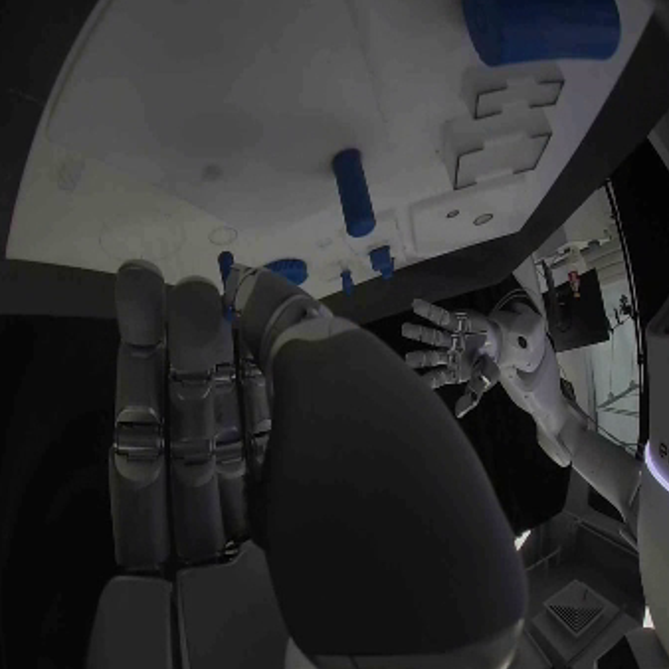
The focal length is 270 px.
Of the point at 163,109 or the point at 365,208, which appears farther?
the point at 365,208

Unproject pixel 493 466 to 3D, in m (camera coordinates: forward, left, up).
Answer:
(1.281, -0.911, -0.561)

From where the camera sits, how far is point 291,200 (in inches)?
6.54

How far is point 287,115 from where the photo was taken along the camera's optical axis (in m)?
0.10

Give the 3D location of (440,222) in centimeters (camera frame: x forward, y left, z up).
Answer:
(26.0, -10.9, 9.4)

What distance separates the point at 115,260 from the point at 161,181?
3.87 inches

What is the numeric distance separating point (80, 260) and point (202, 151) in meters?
0.13

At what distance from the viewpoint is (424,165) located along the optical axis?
17.7 centimetres

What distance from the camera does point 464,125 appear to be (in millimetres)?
134

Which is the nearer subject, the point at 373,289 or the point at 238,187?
the point at 238,187

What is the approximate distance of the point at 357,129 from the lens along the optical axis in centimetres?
12.4

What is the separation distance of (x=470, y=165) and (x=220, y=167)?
14.9cm

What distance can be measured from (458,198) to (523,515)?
1.65m

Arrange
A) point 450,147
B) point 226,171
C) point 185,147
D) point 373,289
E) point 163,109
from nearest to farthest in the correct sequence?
1. point 163,109
2. point 185,147
3. point 226,171
4. point 450,147
5. point 373,289

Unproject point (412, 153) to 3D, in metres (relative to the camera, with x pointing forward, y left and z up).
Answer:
(0.162, -0.053, 0.097)

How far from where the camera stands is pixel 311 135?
0.393 ft

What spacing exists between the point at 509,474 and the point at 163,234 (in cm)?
168.9

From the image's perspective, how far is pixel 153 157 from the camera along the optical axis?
93 millimetres

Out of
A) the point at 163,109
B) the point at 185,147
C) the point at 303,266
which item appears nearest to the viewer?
the point at 163,109

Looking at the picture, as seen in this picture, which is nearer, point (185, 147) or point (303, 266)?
point (185, 147)

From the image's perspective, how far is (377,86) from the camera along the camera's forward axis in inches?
4.37

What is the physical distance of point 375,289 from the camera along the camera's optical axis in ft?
1.57

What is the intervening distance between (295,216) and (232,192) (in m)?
0.06
